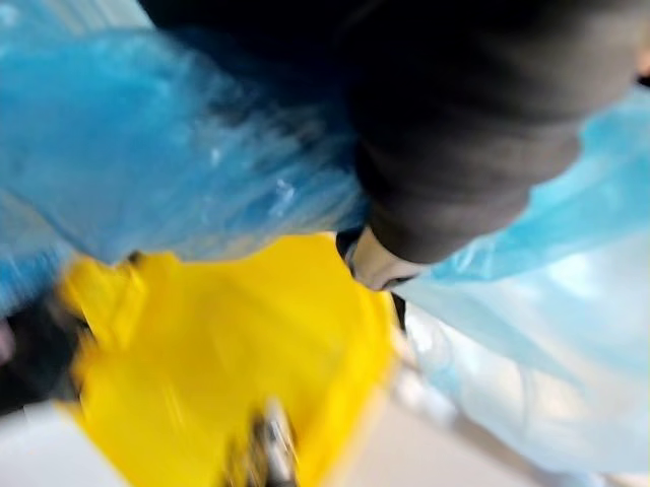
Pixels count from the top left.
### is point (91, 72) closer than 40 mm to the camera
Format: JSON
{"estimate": false}

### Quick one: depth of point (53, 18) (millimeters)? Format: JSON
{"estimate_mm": 108}

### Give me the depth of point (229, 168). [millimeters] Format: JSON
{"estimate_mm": 81}

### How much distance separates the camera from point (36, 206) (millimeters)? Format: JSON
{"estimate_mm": 90}

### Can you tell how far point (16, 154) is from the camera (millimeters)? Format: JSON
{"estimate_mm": 79}

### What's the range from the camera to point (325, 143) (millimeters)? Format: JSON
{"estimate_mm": 80}

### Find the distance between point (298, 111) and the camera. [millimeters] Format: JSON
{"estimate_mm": 75}

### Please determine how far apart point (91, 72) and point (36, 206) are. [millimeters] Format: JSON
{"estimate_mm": 49}

